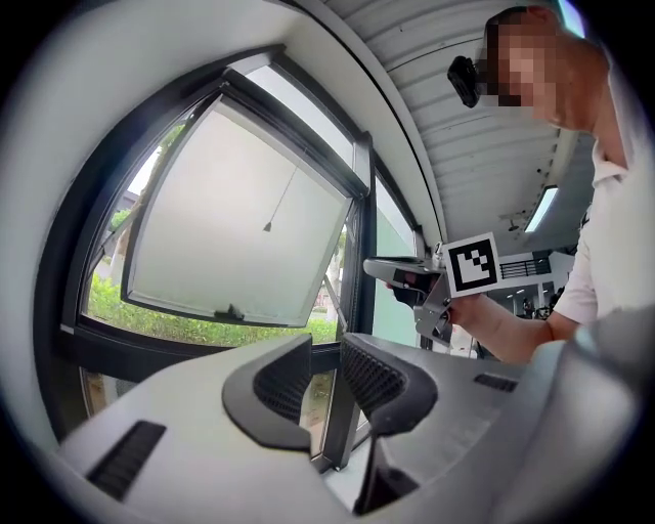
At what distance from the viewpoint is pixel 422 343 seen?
5.581ft

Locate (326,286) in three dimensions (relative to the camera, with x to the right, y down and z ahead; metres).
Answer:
(0.009, 0.135, 0.791)

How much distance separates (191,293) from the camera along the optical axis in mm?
461

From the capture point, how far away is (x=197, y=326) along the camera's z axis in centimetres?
45.1

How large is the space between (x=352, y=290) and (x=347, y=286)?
45 mm

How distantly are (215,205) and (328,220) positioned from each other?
537 millimetres

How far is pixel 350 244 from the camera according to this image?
79.0 cm

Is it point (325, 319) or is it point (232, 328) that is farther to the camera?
point (325, 319)

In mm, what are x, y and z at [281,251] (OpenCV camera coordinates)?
(-194, -39, 679)

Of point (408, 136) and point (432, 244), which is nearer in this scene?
point (408, 136)

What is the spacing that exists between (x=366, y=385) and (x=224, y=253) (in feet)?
1.998

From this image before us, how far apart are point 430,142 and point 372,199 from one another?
4.173 feet

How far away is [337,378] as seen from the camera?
0.599 metres

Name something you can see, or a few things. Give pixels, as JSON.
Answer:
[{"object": "cord", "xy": [268, 226]}]

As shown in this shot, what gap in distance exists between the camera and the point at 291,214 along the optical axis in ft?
2.208

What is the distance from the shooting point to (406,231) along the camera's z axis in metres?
1.933

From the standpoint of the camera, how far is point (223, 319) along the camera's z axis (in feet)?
1.723

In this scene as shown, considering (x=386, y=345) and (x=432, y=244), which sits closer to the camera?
(x=386, y=345)
